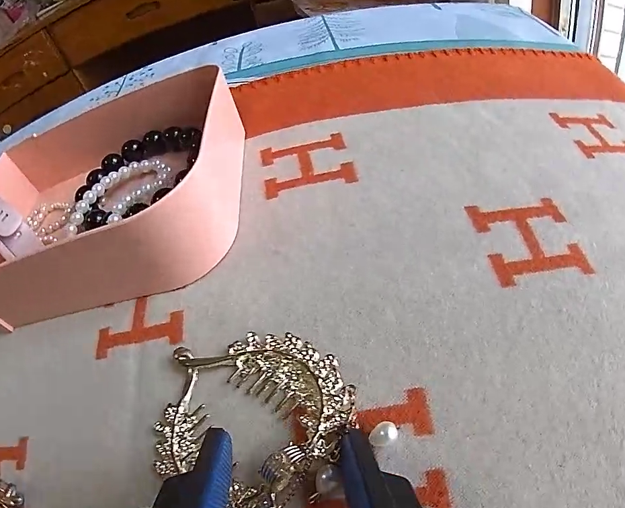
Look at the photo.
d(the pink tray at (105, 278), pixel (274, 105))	15.8 cm
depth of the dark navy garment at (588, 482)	Not found
